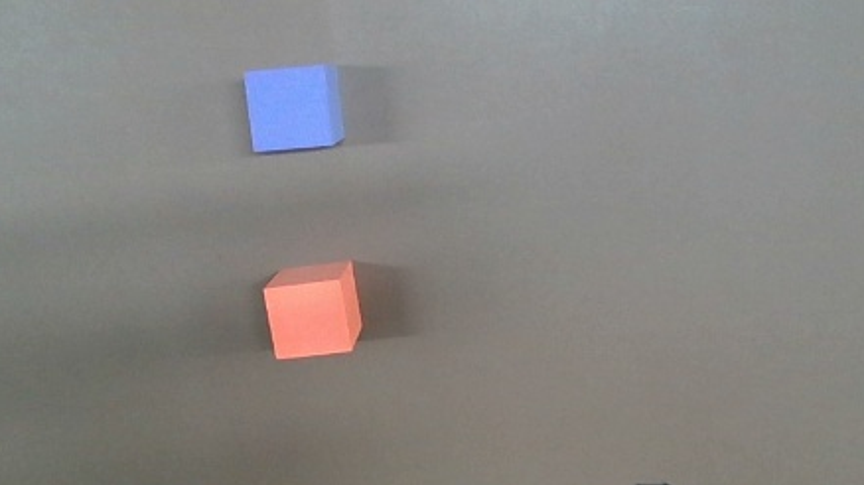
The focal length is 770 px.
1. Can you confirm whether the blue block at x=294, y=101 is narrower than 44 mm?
no
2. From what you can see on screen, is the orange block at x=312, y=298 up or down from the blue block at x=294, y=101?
down
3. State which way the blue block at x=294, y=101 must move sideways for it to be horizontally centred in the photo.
right
